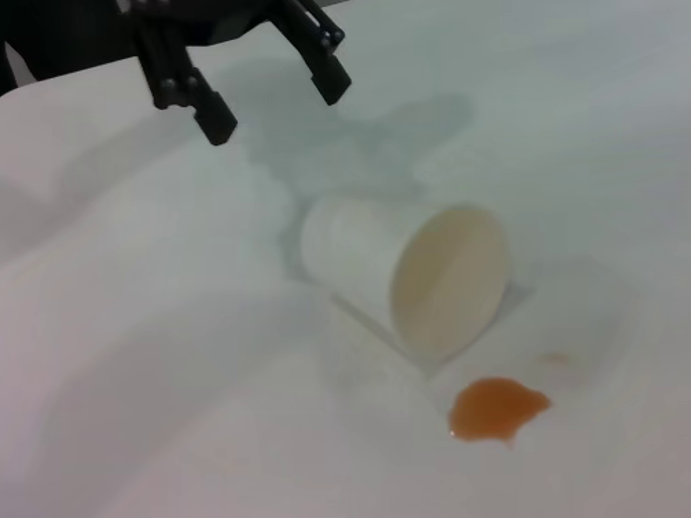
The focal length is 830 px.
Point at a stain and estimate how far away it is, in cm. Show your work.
Position in the image: (495, 408)
Opposite edges: (451, 408), (543, 411)
Size in pixels = sqrt((543 - 451)**2 + (411 - 408)**2) = 92 px
True size ~ 4.1 cm
Distance = focal length * true size / size in pixels = 830 * 4.1 / 92 = 37.0 cm
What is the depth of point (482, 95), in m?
0.614
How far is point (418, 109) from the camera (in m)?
0.609
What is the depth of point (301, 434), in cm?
37.4
